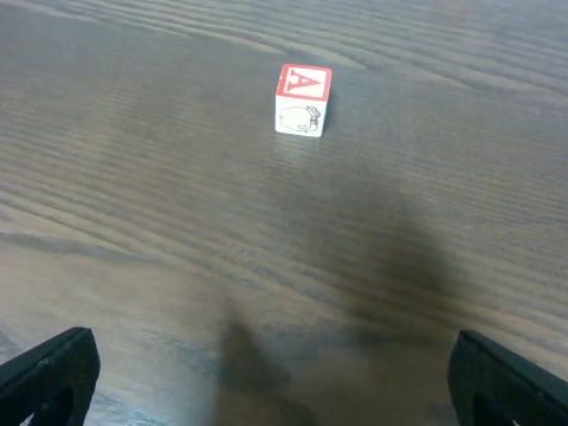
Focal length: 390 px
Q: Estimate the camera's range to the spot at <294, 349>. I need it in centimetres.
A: 18.0 centimetres.
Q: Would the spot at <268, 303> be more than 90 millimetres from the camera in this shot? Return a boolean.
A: True
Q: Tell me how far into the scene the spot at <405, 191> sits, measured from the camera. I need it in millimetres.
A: 227 millimetres.
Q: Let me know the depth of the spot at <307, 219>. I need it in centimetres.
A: 21.6 centimetres.
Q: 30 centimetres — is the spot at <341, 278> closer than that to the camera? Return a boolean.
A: True
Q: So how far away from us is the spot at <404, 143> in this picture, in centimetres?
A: 24.6 centimetres.
